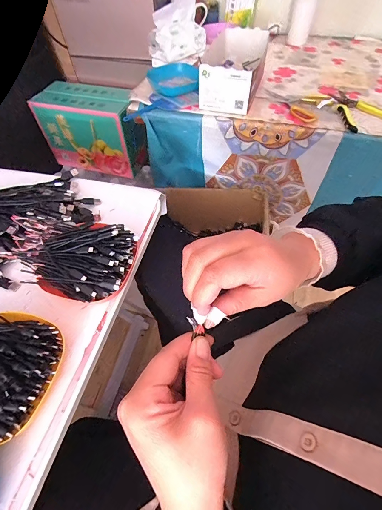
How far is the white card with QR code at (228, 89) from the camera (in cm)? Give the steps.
Edges: (198, 89), (250, 89)
True size ≈ 12.1 cm
Size in pixels = 250 − 198 = 52 px
Focal length ≈ 270 px
Distance from the camera = focal length × true size / size in pixels = 270 × 12.1 / 52 = 62.8 cm
